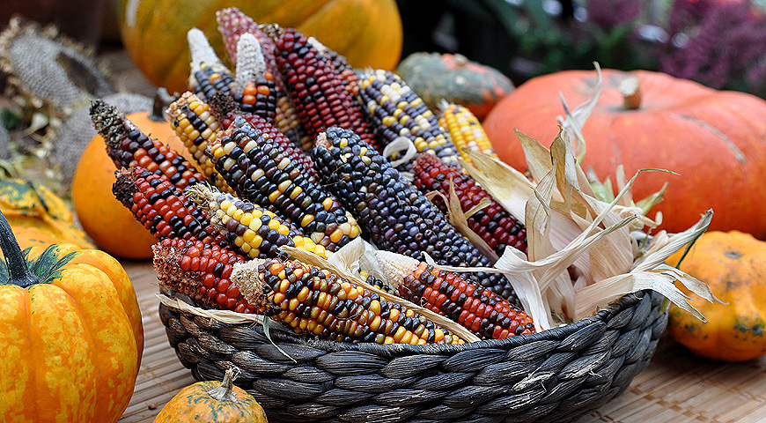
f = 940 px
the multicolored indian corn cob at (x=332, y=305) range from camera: 56.5 centimeters
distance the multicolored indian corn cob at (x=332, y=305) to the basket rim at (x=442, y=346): 7.0 centimeters
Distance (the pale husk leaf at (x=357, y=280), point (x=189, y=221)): 11.6 centimeters
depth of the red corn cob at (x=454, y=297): 61.0 centimeters
